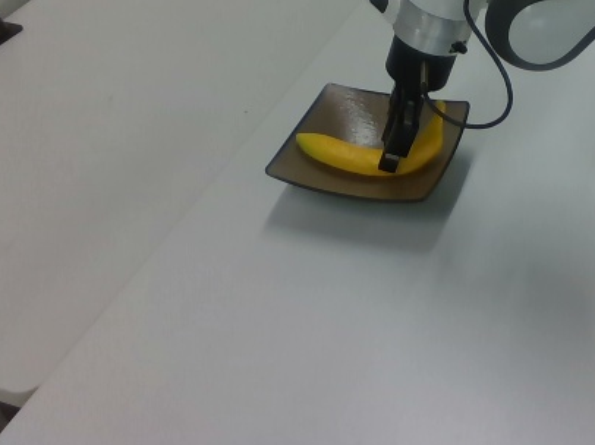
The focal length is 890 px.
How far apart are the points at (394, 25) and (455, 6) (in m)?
0.080
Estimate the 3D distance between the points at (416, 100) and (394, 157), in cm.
8.7
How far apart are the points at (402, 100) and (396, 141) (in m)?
0.047
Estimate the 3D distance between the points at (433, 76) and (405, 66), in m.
0.033
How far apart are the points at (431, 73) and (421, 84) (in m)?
0.017
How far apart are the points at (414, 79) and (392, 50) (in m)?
0.042
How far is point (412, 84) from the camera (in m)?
0.993
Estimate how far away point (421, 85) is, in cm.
99.4
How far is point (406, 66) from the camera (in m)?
0.984
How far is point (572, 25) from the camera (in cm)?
83.8
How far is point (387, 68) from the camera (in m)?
1.009
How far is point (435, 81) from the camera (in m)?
0.995
